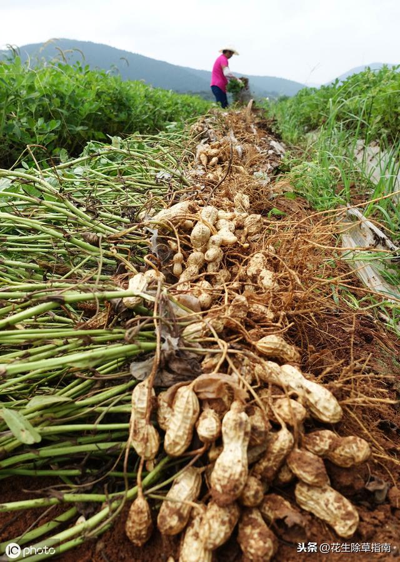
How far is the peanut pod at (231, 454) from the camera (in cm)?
17.3
